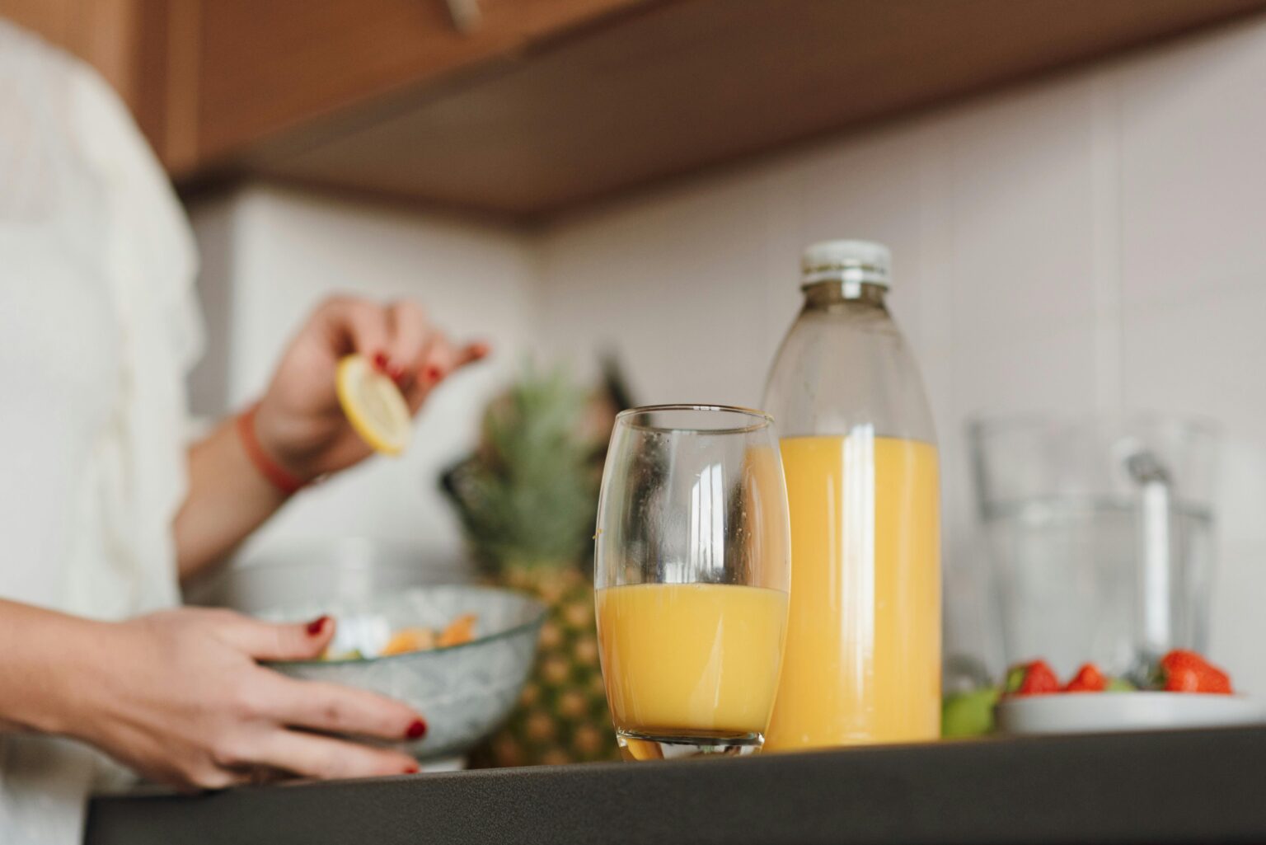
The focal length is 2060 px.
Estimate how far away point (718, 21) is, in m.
1.301
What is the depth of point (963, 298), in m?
1.414
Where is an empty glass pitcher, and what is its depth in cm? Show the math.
Location: (1098, 535)
Edge pixels: (1062, 418), (1138, 669)
Size in the image = sqrt((1138 - 1062)**2 + (669 - 418)**2) = 262 px
True size ~ 15.6 cm
Distance = focal length * true size / size in the image = 2060 * 15.6 / 262 = 122.7 cm
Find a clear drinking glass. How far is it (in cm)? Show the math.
Location: (692, 578)
Edge pixels: (687, 755), (696, 406)
Size in the image = sqrt((696 - 687)**2 + (755 - 406)**2) = 349 px
True size ~ 13.8 cm
Distance = focal length * true size / size in the image = 2060 * 13.8 / 349 = 81.5 cm
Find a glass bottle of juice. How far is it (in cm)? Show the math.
Location: (856, 514)
Edge pixels: (845, 241), (864, 739)
Size in the image = sqrt((864 - 845)**2 + (739 - 241)**2) = 498 px
True size ~ 20.9 cm
Distance = focal length * true size / size in the image = 2060 * 20.9 / 498 = 86.5 cm
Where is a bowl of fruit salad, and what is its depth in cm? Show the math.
Location: (431, 656)
Edge pixels: (264, 616), (529, 667)
Size in the image = sqrt((529 - 264)**2 + (667 - 616)**2) = 270 px
True size ~ 13.0 cm
Distance = focal length * true size / size in the image = 2060 * 13.0 / 270 = 99.2 cm
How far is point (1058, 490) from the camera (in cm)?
125.1
